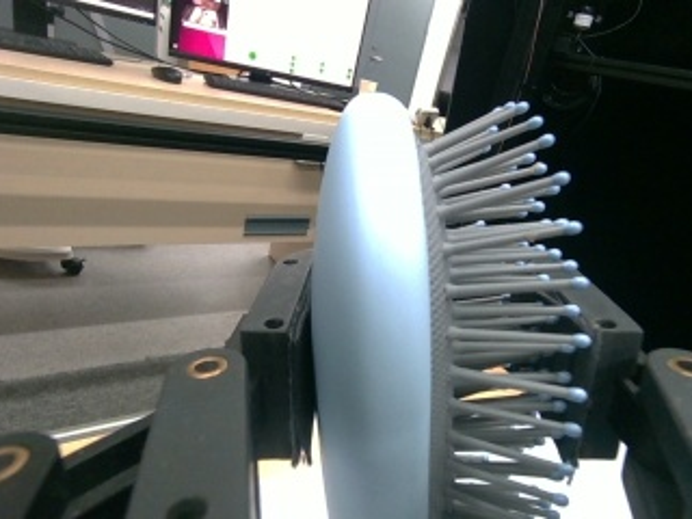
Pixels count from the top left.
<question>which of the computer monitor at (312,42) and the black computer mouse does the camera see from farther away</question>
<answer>the computer monitor</answer>
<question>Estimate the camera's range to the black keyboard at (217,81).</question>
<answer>roughly 1.332 meters</answer>
